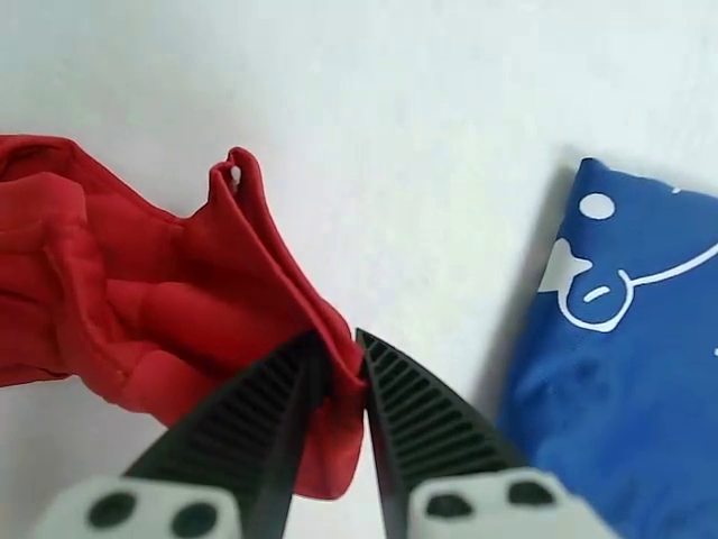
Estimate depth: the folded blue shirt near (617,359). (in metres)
0.193
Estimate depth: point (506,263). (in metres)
0.209
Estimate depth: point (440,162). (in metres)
0.203
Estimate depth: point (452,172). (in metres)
0.203
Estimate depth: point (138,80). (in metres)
0.197
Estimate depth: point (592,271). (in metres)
0.188
